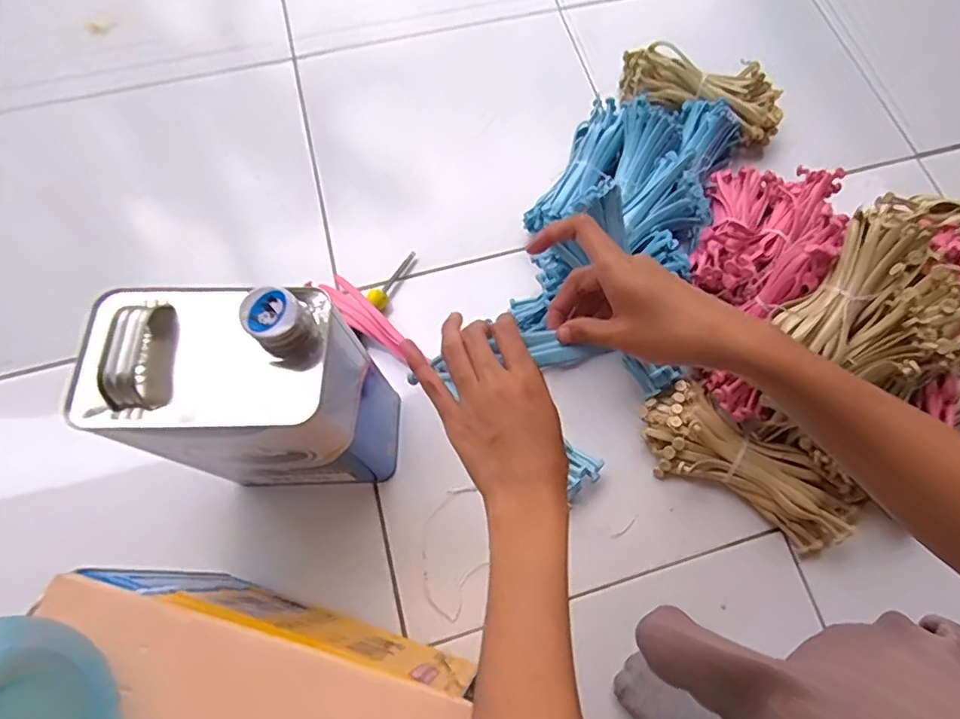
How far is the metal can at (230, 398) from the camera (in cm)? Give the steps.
Opposite edges: (64, 398), (399, 398)
Actual size: about 28.7 cm
Size in the image = 399 - 64 = 335 px
Focal length: about 580 px
Distance = focal length * actual size / size in the image = 580 * 28.7 / 335 = 49.7 cm
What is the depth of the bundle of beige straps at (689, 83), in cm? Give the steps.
Opposite edges: (623, 56), (783, 115)
Actual size: about 23.4 cm
Size in the image = sqrt((783 - 623)^2 + (115 - 56)^2) = 171 px
Distance = focal length * actual size / size in the image = 580 * 23.4 / 171 = 79.4 cm
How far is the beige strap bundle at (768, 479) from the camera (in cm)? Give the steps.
Opposite edges: (642, 409), (855, 525)
Actual size: about 25.5 cm
Size in the image = sqrt((855 - 642)^2 + (525 - 409)^2) = 243 px
Distance = focal length * actual size / size in the image = 580 * 25.5 / 243 = 60.9 cm
